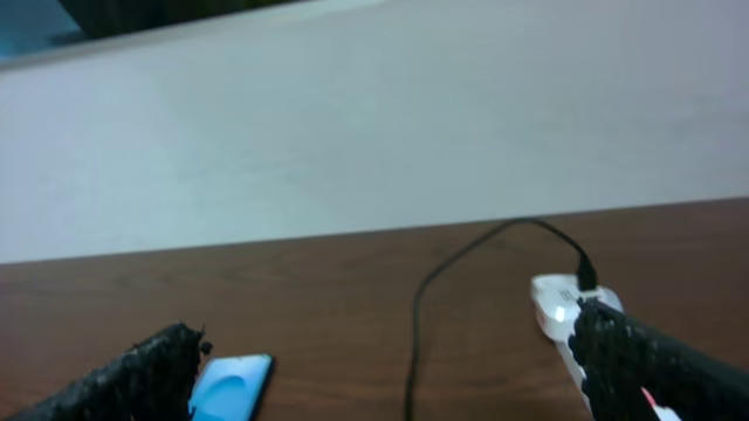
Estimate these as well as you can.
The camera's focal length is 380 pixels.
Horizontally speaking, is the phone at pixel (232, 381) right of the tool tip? nope
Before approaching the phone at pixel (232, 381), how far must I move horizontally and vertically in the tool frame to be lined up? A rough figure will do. left: 14 cm and down: 25 cm
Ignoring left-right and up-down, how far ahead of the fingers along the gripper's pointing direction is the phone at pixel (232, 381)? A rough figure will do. 20 cm
